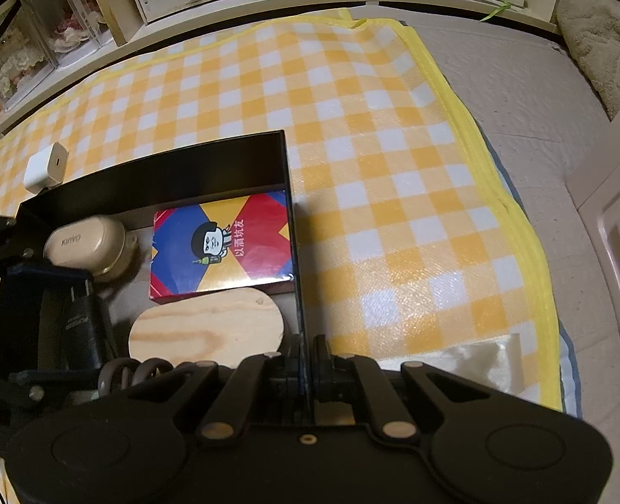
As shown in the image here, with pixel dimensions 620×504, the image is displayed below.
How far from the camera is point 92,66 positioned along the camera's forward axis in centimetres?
32.4

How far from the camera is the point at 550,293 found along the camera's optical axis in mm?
145

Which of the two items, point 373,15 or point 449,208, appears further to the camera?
point 373,15

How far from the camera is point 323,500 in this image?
0.123 ft

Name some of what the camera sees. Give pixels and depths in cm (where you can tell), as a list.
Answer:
- yellow checked mat (387, 162): 20.7 cm
- white charger cube (47, 170)

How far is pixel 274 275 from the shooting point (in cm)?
16.8

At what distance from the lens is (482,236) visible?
166mm

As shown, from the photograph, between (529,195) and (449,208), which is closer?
(449,208)

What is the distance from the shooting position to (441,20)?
32.1 centimetres

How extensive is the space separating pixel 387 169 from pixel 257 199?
0.090 metres

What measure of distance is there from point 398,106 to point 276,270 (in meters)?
0.161

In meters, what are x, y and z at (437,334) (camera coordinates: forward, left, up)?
(0.153, -0.069, -0.044)

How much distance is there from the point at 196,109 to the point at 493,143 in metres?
0.268

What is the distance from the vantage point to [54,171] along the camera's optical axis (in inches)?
8.68

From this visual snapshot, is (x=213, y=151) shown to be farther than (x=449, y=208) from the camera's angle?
No

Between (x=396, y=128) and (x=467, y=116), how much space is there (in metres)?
0.060

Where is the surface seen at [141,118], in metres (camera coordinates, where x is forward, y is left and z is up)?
(0.243, 0.158, 0.127)

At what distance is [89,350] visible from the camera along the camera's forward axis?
13.0cm
